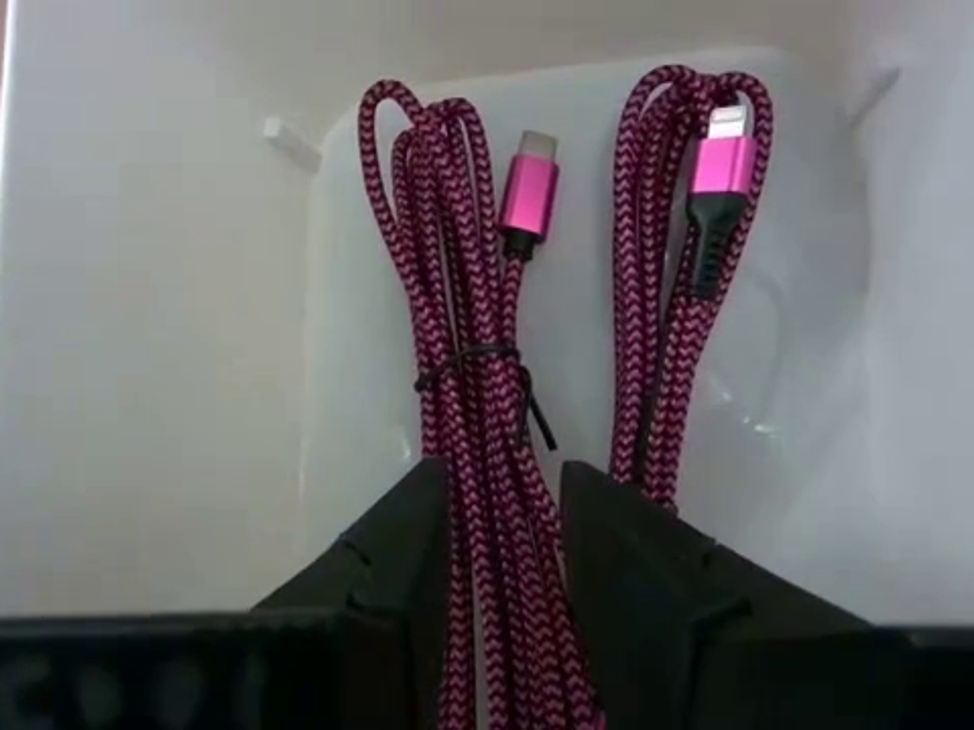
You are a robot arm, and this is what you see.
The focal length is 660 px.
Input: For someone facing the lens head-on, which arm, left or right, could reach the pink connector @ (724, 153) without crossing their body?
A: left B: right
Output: A
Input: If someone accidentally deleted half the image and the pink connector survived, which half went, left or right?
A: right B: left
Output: B
